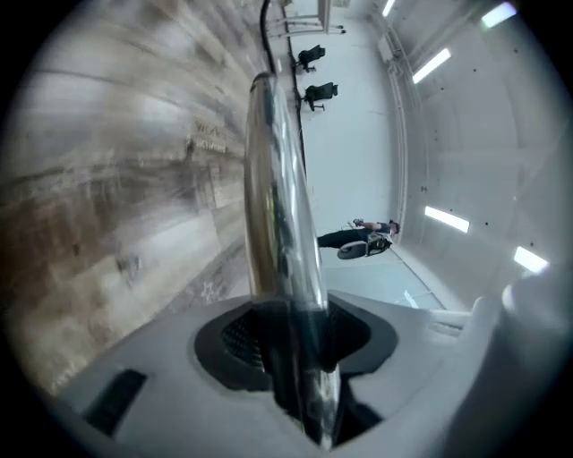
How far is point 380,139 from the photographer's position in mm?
2943

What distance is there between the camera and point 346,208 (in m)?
3.736

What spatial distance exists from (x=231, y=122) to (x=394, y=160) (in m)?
4.443

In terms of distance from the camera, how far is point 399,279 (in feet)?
7.234

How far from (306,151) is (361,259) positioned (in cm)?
313.9

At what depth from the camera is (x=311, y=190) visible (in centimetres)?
369.8

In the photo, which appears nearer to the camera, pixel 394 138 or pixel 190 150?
pixel 190 150

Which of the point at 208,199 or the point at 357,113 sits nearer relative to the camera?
the point at 208,199

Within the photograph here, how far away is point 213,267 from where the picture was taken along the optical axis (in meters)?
0.252

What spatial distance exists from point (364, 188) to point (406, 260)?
2.188 m

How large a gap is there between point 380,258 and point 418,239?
1455 millimetres

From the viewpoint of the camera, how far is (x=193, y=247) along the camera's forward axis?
8.14 inches

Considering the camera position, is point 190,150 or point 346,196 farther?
point 346,196

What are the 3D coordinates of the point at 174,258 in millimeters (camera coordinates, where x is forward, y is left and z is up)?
(165, 176, -45)

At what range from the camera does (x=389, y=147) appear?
2969mm

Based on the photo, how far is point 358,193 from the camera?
354.8 cm

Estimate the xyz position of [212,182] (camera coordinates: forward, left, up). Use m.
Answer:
(0.259, 0.169, 0.098)
